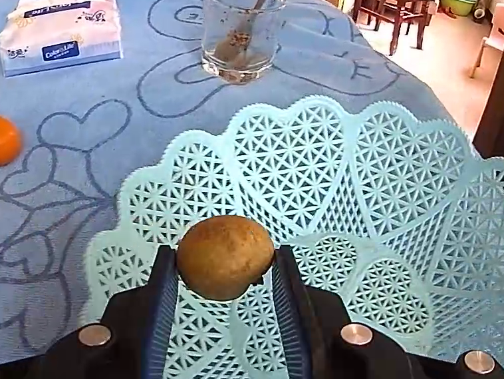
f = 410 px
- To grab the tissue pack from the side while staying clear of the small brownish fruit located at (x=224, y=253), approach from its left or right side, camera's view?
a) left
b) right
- a) left
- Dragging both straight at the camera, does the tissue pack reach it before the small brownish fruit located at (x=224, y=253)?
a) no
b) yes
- a) no
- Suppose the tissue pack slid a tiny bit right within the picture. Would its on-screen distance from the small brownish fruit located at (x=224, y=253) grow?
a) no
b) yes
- a) no
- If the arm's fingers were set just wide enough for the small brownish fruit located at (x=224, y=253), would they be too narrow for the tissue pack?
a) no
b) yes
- b) yes
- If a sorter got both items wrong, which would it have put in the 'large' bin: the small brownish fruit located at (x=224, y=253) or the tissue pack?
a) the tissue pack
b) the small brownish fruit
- b) the small brownish fruit
